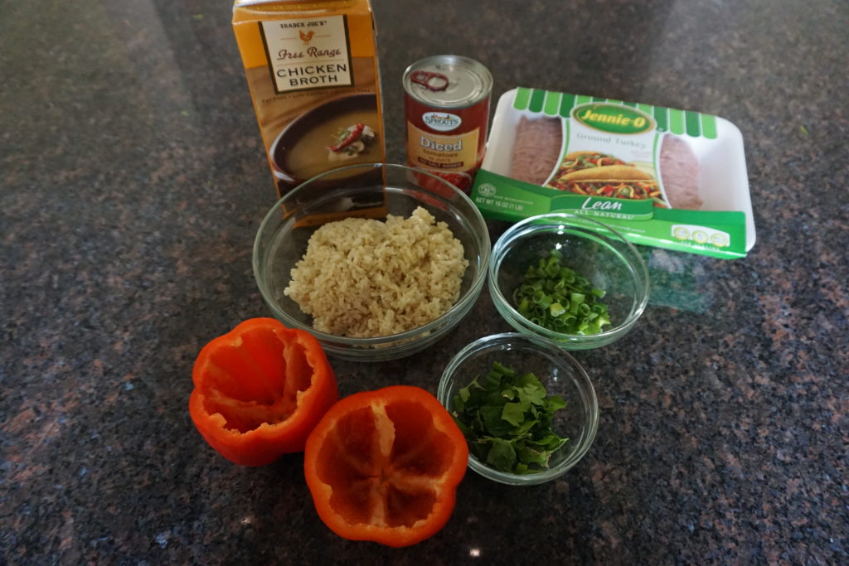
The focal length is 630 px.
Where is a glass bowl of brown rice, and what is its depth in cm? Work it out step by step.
Position in the image: (372, 259)
Endpoints: (253, 264), (489, 253)
Apparent size = sqrt((489 - 253)^2 + (264 - 253)^2) = 236 px
Actual size ≈ 16.2 cm
Distance = focal length * actual size / apparent size = 630 * 16.2 / 236 = 43.2 cm
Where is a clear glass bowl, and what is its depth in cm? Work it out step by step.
Position in the image: (366, 195)
Endpoints: (253, 254), (489, 239)
Apparent size = sqrt((489 - 253)^2 + (254 - 239)^2) = 236 px
Actual size ≈ 17.3 cm
Distance = focal length * actual size / apparent size = 630 * 17.3 / 236 = 46.2 cm
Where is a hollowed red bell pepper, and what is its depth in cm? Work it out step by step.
Position in the image: (385, 465)
Endpoints: (321, 518), (448, 414)
Apparent size = sqrt((448 - 321)^2 + (518 - 414)^2) = 164 px
Actual size ≈ 9.1 cm
Distance = focal length * actual size / apparent size = 630 * 9.1 / 164 = 35.0 cm
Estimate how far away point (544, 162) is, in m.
0.527
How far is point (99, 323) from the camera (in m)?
0.439
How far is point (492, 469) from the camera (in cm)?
36.7
